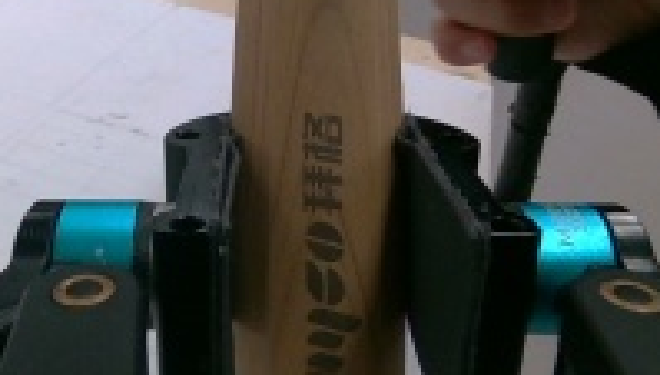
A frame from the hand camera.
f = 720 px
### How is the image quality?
Somewhat blurry and low resolution

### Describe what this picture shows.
A black gripper with teal parts has its jaws on either side of a light wooden object with dark printed lettering, while part of a person's hand is visible at the top right.

### Find the distance between point (273, 243) and the camera. No need to be exact. Tell me briefly.
It's roughly 8 cm from the lens.

### How far from the camera would you say point (605, 233) is? No need to be exact. Tell me briefly.
Approximately 8 cm.

### the depth at the point seen at (316, 157)? No need to be exact. Tell me briefly.
8 cm or so.

### Which one is closer to the lens, point (174, 21) or point (482, 207), in this image? Tell me briefly.
That would be point (482, 207).

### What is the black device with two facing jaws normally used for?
It is a gripper, used for grasping and holding objects.

